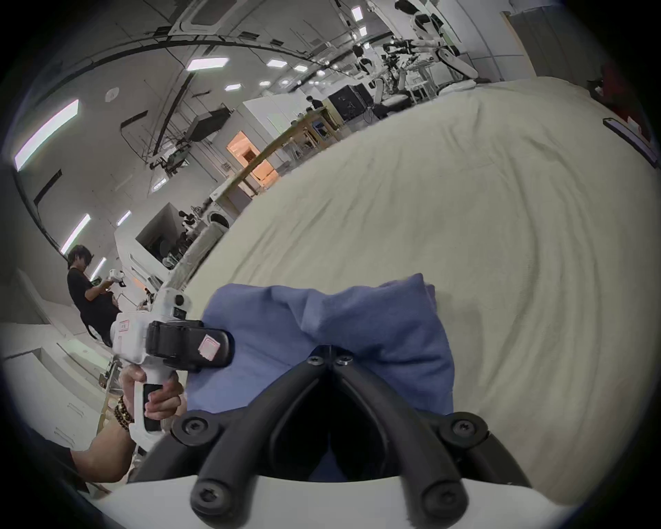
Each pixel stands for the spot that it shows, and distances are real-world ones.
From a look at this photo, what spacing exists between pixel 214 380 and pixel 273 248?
262 millimetres

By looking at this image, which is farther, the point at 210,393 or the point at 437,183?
the point at 437,183

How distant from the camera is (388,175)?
280 mm

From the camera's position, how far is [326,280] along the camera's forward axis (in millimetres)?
203

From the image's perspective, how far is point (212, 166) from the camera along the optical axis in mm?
6247

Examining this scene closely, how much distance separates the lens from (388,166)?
306 mm

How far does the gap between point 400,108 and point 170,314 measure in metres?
3.850

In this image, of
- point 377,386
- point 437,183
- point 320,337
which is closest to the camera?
point 377,386

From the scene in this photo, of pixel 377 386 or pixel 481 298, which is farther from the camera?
pixel 481 298

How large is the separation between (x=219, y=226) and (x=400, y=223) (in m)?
2.248

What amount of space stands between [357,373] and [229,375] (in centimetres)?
12.6

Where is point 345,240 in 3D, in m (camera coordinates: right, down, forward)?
(0.018, -0.029, 0.232)

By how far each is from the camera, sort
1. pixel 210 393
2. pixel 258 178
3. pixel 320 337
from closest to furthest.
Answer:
pixel 320 337 < pixel 210 393 < pixel 258 178

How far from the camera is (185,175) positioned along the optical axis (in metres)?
5.741

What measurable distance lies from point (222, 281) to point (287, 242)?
9.57 inches

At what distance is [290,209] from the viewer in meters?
0.472

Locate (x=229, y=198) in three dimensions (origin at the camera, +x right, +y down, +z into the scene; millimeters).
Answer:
(-1429, -941, 2433)

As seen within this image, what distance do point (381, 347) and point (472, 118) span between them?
1.537 feet

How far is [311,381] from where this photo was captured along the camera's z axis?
0.236ft

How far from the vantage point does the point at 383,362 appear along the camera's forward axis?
86 mm

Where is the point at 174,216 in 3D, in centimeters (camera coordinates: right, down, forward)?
(-578.1, -178.8, 560.1)

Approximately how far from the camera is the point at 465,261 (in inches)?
4.81

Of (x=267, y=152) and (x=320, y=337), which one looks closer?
(x=320, y=337)
